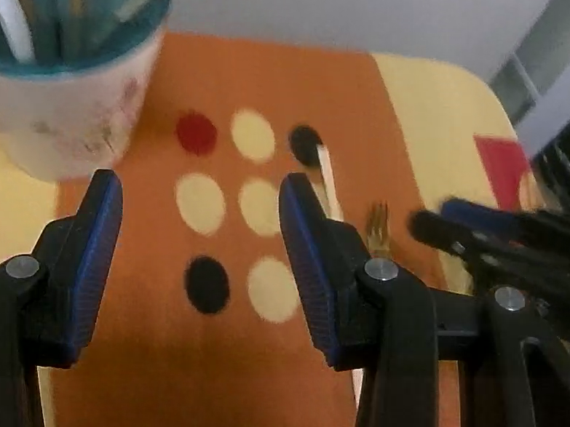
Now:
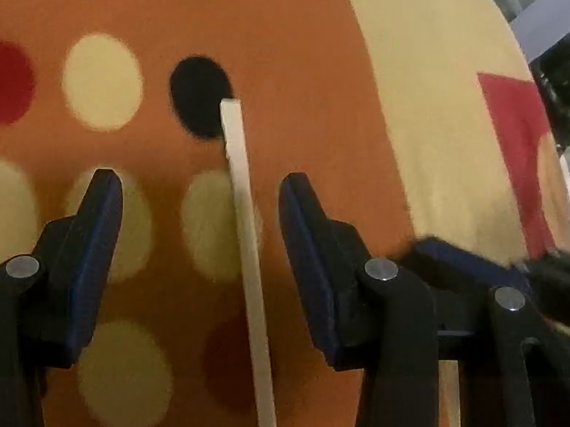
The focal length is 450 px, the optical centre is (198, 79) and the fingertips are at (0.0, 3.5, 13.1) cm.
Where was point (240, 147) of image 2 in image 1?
[331, 178]
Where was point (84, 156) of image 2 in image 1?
[248, 176]
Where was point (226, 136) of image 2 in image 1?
[322, 169]
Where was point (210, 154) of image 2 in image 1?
[314, 178]
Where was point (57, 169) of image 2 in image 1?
[233, 182]
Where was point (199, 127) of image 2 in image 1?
[307, 161]
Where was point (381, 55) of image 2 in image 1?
[409, 127]
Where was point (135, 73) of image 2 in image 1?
[269, 131]
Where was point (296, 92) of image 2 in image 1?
[359, 149]
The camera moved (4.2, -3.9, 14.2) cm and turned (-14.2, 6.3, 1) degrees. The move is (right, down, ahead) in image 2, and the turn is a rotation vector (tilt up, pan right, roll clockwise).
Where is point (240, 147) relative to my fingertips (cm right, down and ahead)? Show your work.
Same point in image 1: (331, 178)
Lens distortion: too large to triangulate
Depth ≈ 17.0 cm
Right of the camera = (x − centre x) × depth ÷ focal length = (240 − 198) × 17.0 ÷ 450 = 1.6 cm
Down from the camera = (y − centre y) × depth ÷ focal length = (147 − 79) × 17.0 ÷ 450 = 2.6 cm
Offset = (right, down, depth) − fingertips = (1.6, 2.6, 17.0) − (0.0, 3.5, 13.1) = (1.6, -0.9, 3.9) cm
If I closed now, would that point be between the fingertips? no
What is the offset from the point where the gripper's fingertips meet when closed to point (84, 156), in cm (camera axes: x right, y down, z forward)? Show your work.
Same point in image 1: (248, 176)
Lens distortion: small
With the camera's turn undone = (248, 176) rotated by (14.2, -6.3, -1) degrees = (198, 62)
Shift in x = 198 − 84 = 114 px
Pixels from centre = 198 − 198 = 0 px
Depth = (focal length × move right − pixels from centre × move ahead) ÷ shift = (450 × 4.2 − 0 × 14.2) ÷ 114 = (1890 − 0) ÷ 114 = 1890 ÷ 114 = 16.6 cm
Right of the camera = (x − centre x) × depth ÷ focal length = (84 − 198) × 16.6 ÷ 450 = -4.2 cm
Down from the camera = (y − centre y) × depth ÷ focal length = (156 − 79) × 16.6 ÷ 450 = 2.8 cm
Offset = (right, down, depth) − fingertips = (-4.2, 2.8, 16.6) − (0.0, 3.5, 13.1) = (-4.2, -0.7, 3.5) cm
If I closed now, would that point be between the fingertips? no
